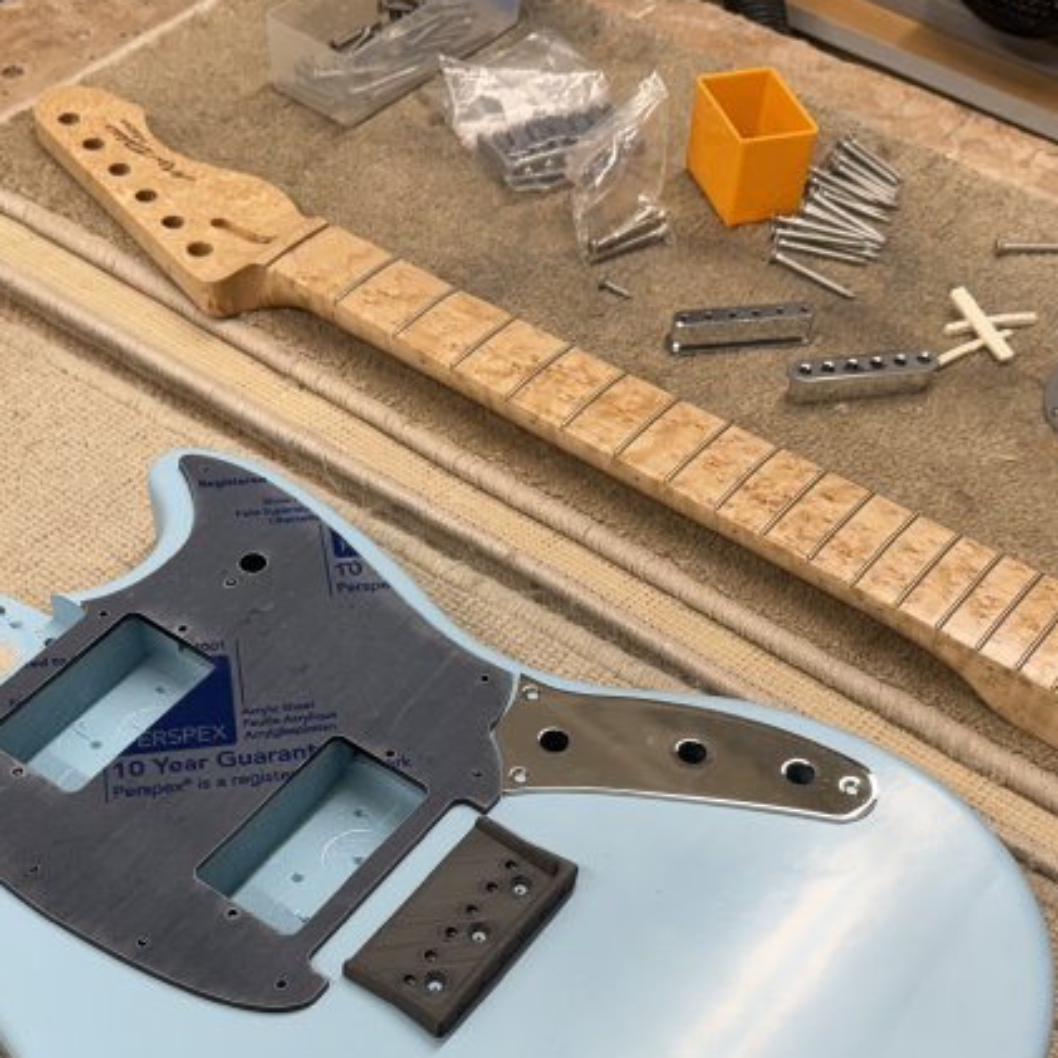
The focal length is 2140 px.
how far away is the clear plastic parts bag at [621, 177] from the camera in this shot
Report lengths in cm.
about 95.7 cm
How far into the scene is the orange plastic box at [750, 144], counting from the camera? Report lengths in cm.
about 89.8 cm
Camera-wise, the spot at pixel [187, 850] or the spot at pixel [712, 486], which is closer?
the spot at pixel [187, 850]
Which one is deeper in the image, the spot at pixel [599, 11] or the spot at pixel [536, 539]?
the spot at pixel [599, 11]
distance the orange plastic box at [750, 144] and the clear plastic parts bag at [621, 177]
Report lengths in cm.
about 7.8 cm
At what distance from the camera does the pile of screw at [840, 214] appear? Report lengths in cm.
about 93.5 cm
